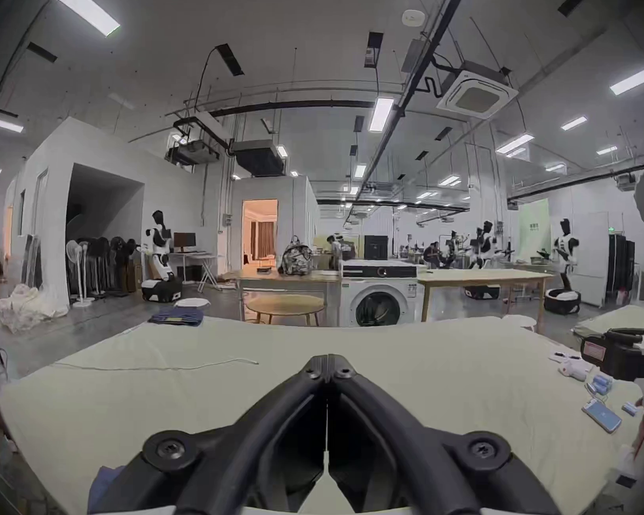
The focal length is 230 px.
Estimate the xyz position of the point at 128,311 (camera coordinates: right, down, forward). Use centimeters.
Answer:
(-291.0, 81.1, 251.6)

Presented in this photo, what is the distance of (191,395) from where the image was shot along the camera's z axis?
0.472 meters

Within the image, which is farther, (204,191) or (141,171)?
(204,191)

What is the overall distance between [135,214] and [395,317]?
535.7 centimetres

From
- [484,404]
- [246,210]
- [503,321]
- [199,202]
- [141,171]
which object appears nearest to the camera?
[484,404]

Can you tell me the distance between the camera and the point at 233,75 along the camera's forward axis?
166.10 inches

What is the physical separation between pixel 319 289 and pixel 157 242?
3108 millimetres

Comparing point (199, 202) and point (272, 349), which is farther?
point (199, 202)

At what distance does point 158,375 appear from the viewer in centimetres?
51.3

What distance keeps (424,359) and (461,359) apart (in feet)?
0.494

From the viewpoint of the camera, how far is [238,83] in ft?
14.934

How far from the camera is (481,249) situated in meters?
3.890

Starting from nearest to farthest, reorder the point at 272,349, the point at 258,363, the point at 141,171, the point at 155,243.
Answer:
1. the point at 258,363
2. the point at 272,349
3. the point at 155,243
4. the point at 141,171

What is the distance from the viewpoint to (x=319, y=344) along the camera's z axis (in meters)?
0.914

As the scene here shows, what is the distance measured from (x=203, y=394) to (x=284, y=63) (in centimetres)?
607.6

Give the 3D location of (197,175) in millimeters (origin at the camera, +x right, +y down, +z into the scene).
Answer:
(-3700, -2428, 5799)

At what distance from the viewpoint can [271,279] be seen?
173.1cm

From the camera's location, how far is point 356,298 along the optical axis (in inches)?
65.00

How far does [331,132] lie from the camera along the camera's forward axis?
7.513 meters

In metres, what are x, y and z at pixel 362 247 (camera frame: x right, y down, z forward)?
(1.558, -0.396, 8.566)

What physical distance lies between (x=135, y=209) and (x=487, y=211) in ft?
30.434

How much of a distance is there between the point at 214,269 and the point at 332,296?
16.462 ft

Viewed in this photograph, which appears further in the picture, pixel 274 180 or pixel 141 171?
pixel 274 180
